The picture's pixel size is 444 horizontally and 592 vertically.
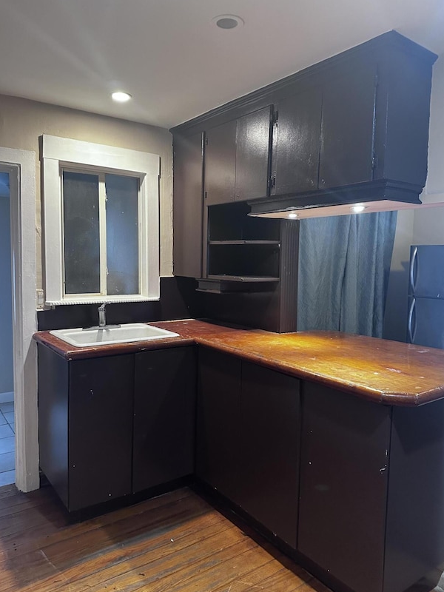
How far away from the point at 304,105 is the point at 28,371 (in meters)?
2.17

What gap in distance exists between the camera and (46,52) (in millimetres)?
1927

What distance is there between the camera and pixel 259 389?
2099mm

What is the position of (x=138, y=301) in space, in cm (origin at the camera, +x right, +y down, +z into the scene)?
(-58, 4, 301)

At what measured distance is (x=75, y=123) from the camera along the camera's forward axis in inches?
106

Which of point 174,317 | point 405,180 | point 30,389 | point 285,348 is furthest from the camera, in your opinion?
point 174,317

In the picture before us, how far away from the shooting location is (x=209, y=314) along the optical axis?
3331mm

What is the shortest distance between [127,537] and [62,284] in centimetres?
149

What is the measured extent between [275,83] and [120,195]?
4.21 ft

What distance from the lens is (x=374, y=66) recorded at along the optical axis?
1816 mm

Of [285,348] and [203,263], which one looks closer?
[285,348]

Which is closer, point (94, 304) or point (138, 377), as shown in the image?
point (138, 377)

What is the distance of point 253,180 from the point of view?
8.15ft

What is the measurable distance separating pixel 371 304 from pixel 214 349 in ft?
5.94

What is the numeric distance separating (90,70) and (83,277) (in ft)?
4.15

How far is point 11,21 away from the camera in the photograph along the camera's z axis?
1.68 metres

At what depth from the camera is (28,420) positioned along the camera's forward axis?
2651 mm

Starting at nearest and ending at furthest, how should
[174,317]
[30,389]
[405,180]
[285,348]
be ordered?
[405,180], [285,348], [30,389], [174,317]

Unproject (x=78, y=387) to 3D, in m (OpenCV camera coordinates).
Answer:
(-0.72, 0.46, 2.21)

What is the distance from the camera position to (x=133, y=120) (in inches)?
114

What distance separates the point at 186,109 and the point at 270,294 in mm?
1271

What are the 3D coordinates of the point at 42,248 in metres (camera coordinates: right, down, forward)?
(-1.09, -0.29, 2.64)

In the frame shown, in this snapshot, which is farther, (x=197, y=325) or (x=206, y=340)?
(x=197, y=325)
